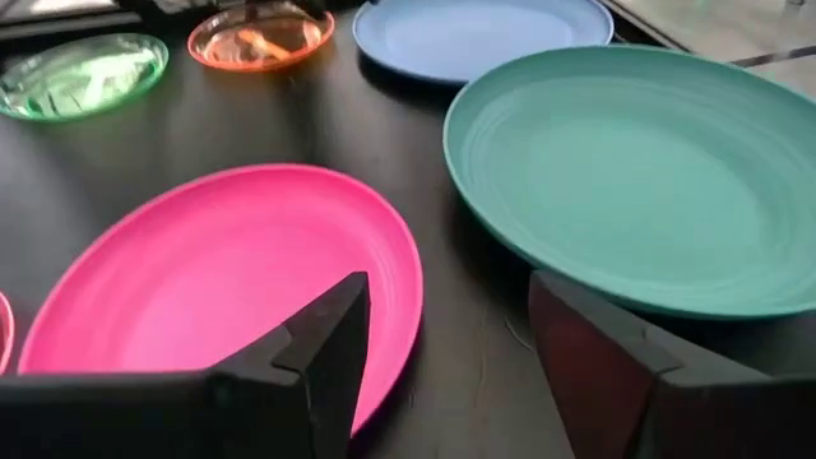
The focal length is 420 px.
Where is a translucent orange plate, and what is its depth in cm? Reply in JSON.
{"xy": [262, 37], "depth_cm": 46.8}
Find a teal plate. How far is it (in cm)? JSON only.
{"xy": [630, 152], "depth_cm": 32.0}
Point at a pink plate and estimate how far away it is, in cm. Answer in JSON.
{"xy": [231, 250], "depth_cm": 27.4}
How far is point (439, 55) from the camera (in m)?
0.423
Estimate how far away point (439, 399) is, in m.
0.205
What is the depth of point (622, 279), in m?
0.243
